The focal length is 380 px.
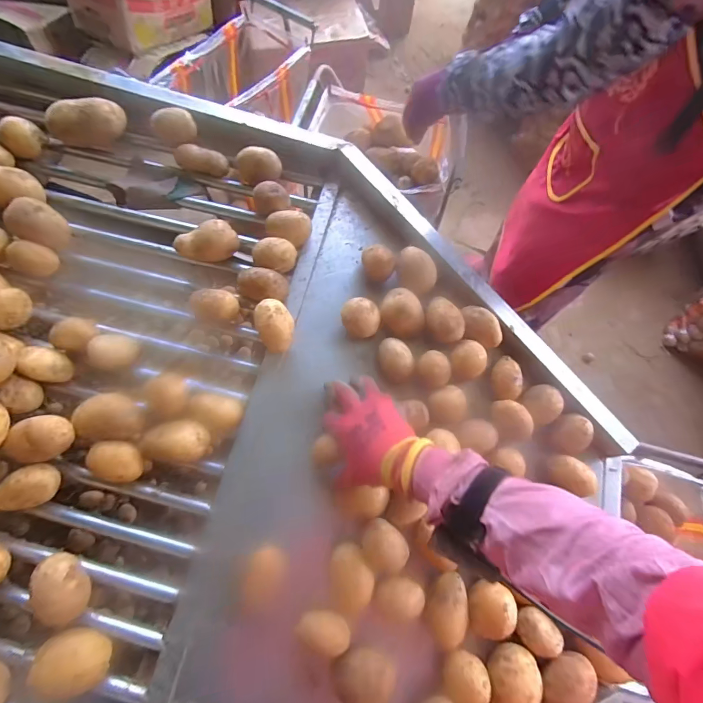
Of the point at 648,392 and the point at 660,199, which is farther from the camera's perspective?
the point at 648,392

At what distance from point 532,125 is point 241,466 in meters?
1.685

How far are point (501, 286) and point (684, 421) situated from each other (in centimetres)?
111.5

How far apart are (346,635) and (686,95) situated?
811 mm

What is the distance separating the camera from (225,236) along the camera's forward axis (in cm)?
52.8

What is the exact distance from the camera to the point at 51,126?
1.825 ft

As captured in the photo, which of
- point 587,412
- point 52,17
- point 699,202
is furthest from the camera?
point 52,17

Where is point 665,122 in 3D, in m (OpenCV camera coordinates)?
(0.454, -0.331, 0.545)

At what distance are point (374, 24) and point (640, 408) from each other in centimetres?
201.4

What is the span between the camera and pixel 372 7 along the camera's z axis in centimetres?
170.2

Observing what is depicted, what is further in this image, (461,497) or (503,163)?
(503,163)

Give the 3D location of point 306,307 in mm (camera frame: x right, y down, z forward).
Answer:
(-65, -63, 542)

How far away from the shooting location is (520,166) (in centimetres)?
156.6

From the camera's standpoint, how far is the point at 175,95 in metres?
0.591

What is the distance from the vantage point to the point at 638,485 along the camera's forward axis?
618 mm

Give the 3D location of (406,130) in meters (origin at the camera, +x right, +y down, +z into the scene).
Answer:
(0.110, -0.448, 0.762)

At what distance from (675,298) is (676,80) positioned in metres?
1.286

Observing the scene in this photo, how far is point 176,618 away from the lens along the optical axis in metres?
0.425

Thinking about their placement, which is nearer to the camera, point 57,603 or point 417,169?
point 57,603

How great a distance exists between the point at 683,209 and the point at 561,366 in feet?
1.194

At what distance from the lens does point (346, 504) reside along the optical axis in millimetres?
455

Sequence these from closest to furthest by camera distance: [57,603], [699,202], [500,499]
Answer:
1. [500,499]
2. [57,603]
3. [699,202]

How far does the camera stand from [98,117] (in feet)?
1.837
